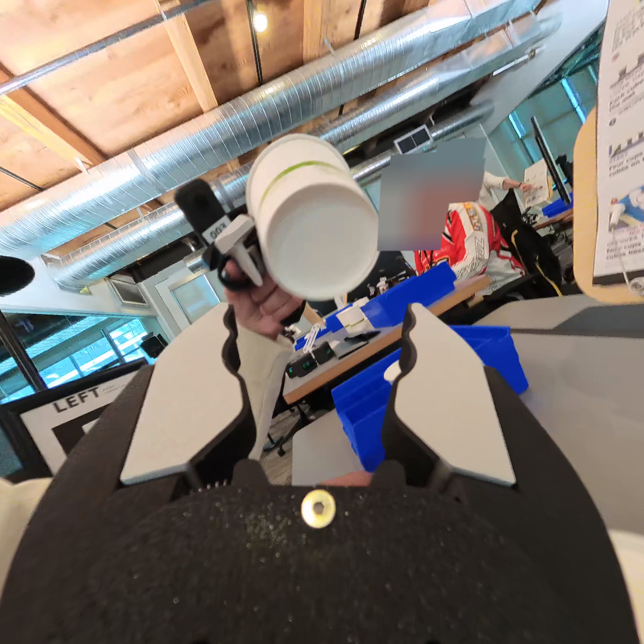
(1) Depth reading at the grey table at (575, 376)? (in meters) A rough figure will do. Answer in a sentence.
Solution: The camera is 0.39m from the grey table at (575, 376).
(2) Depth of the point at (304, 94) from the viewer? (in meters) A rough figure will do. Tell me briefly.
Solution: About 2.56m.
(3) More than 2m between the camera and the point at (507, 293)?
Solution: No
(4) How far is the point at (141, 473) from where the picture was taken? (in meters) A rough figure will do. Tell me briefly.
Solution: Approximately 0.06m.
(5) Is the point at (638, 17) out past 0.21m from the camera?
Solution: Yes
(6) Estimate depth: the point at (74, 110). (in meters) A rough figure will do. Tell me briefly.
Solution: 2.28m or so.
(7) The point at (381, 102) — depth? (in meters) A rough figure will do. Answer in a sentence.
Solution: The camera is 3.32m from the point at (381, 102).
